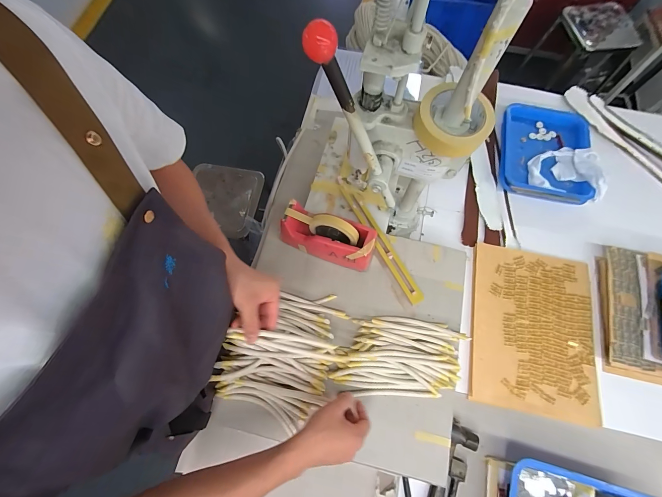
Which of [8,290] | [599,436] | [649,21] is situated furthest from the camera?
[649,21]

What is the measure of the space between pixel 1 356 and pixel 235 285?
0.243 metres

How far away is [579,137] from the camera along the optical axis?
0.792 meters

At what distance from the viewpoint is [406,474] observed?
511 mm

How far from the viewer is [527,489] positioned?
51.5cm

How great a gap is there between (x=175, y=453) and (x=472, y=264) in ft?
2.366

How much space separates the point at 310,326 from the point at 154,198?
378 millimetres

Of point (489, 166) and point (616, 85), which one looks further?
point (616, 85)

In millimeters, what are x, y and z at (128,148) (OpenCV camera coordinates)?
(-187, -92, 268)

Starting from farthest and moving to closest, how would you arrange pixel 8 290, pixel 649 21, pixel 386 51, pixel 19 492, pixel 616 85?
pixel 616 85
pixel 649 21
pixel 386 51
pixel 19 492
pixel 8 290

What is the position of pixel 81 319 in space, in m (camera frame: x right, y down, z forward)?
(-0.192, 0.055, 0.224)

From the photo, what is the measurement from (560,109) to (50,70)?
1058mm

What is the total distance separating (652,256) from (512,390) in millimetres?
442

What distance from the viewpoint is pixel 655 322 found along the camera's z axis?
0.594 metres

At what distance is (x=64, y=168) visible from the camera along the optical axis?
0.695 ft

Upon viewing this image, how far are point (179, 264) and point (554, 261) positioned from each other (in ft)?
2.564

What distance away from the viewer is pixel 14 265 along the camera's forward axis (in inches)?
7.22

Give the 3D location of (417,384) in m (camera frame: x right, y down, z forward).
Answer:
(0.160, 0.250, 0.536)

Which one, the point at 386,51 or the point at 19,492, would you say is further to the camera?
the point at 386,51

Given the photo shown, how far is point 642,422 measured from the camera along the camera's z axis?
57.8 cm

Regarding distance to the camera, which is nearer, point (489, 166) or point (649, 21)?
point (489, 166)

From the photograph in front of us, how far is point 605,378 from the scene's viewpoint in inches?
23.82

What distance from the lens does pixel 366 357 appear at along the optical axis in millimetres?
543
